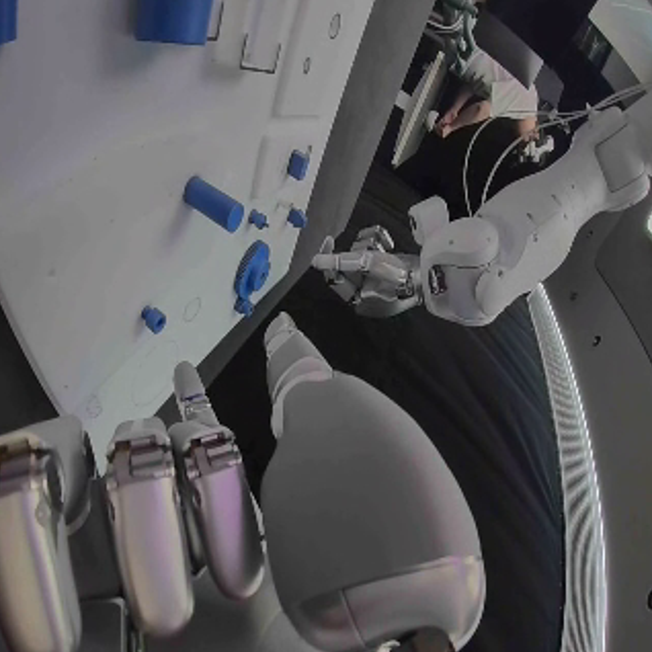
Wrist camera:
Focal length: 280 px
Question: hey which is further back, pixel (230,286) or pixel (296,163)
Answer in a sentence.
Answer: Pixel (230,286) is farther.

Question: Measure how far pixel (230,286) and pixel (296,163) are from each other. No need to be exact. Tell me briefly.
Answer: approx 13 cm

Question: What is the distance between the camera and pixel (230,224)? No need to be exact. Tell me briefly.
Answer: Depth: 15 cm.

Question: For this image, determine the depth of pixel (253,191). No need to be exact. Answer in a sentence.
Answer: Pixel (253,191) sits about 25 cm away.

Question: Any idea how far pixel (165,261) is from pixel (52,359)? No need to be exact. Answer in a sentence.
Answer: That's roughly 9 cm.

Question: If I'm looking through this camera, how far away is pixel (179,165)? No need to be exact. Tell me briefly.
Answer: About 14 cm.

